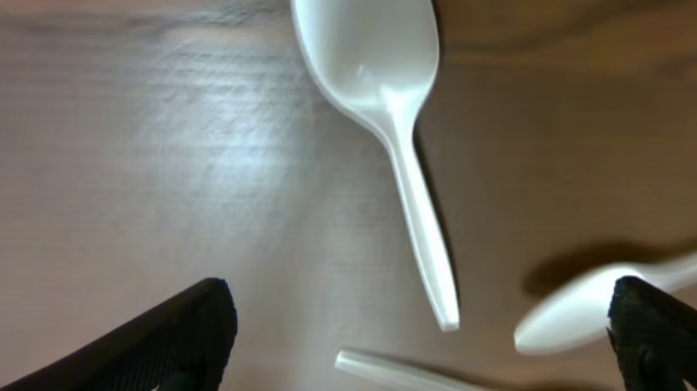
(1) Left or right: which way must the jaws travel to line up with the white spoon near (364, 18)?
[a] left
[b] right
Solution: a
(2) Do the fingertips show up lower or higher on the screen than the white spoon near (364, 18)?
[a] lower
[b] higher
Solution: a
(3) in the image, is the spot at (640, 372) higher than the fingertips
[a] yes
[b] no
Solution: b
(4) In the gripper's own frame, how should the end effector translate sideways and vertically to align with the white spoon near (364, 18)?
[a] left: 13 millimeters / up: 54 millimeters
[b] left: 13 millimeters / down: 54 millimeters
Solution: a
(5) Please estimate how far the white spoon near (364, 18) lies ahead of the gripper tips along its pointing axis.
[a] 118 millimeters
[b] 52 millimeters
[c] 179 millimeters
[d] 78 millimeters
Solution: b
